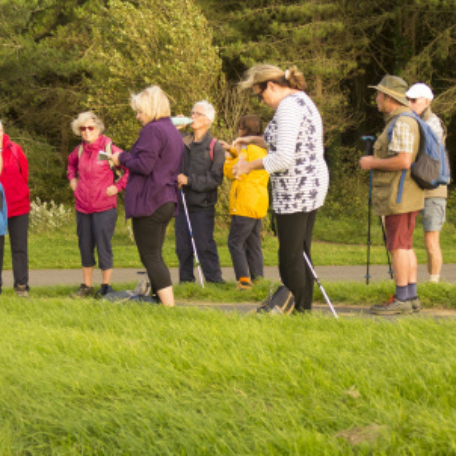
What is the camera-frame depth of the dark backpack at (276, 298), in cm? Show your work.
Edge pixels: (255, 310), (293, 309)
Actual size parallel to the image plane ≈ 30.4 cm
Size in the image = sqrt((293 - 255)^2 + (310 - 309)^2) = 38 px
Focal length ≈ 820 px
Depth = focal length * actual size / size in the image = 820 * 30.4 / 38 = 656.0 cm
